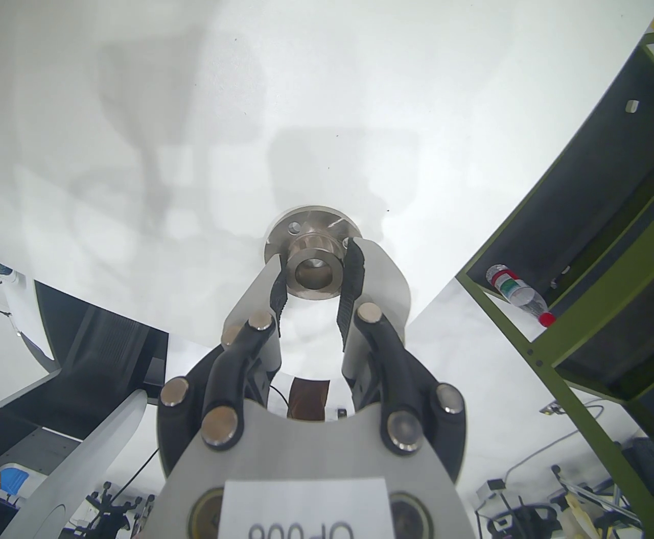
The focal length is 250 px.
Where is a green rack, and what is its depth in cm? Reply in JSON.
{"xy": [511, 331], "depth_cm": 47.6}
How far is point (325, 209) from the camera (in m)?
0.124
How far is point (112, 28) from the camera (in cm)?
9.2
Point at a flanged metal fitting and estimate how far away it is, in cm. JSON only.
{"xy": [306, 226], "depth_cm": 12.5}
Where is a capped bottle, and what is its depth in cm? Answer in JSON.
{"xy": [516, 293], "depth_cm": 61.3}
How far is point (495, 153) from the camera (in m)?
0.109
